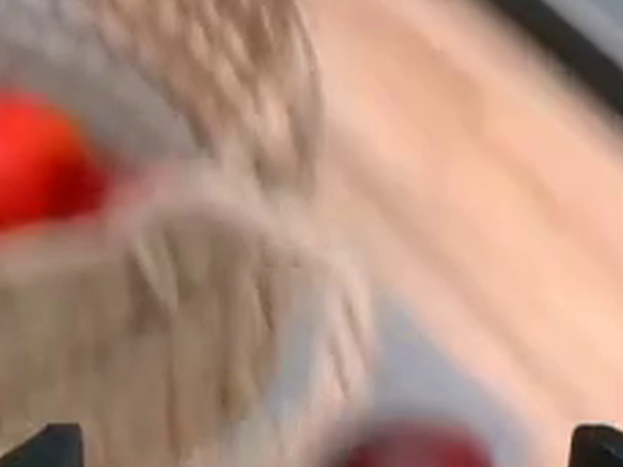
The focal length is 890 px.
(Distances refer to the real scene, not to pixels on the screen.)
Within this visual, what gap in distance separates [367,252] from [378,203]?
28 mm

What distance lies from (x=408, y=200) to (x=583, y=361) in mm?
114

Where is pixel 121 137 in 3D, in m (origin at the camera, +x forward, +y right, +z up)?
(0.423, -0.091, 0.045)

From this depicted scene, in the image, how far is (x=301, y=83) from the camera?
0.275 m

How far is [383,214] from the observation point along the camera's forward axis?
1.463 feet

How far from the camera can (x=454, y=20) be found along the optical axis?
0.500 metres

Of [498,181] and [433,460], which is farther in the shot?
[498,181]

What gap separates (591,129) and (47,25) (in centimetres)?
28.0

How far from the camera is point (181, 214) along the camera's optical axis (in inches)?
8.89

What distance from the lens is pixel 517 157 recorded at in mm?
460

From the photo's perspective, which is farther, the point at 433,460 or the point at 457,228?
the point at 457,228

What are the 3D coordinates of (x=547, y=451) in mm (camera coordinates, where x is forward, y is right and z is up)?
(390, 104, -97)

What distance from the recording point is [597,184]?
0.452 meters

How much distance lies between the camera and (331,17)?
503mm

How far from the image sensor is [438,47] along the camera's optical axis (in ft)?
1.614

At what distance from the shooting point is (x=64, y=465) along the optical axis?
0.090m

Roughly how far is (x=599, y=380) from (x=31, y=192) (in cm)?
26.7

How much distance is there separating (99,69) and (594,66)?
25.7cm

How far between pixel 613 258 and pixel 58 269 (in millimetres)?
297

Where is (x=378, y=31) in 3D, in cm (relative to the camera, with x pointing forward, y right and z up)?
(49.7, 3.6, 10.9)
